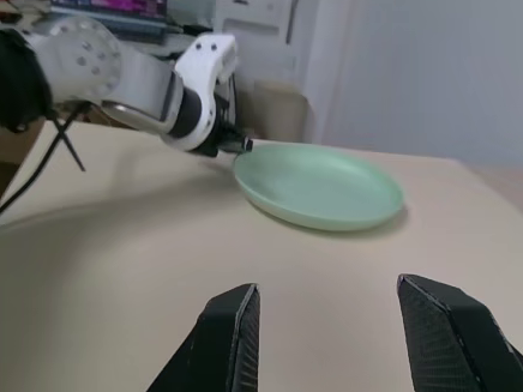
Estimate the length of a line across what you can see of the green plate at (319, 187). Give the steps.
True span ≈ 19.4 cm
Edges: (235, 174), (402, 201)
Apparent span = √((402 - 235)² + (201 - 174)²) = 169 px
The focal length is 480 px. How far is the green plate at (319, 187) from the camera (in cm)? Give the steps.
Distance = focal length × true span / apparent span = 480 × 19.4 / 169 = 55.1 cm
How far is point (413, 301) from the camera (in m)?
0.090
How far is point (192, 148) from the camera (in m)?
0.462
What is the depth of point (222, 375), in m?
0.065
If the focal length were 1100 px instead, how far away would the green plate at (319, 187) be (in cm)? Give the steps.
Distance = focal length × true span / apparent span = 1100 × 19.4 / 169 = 126.3 cm
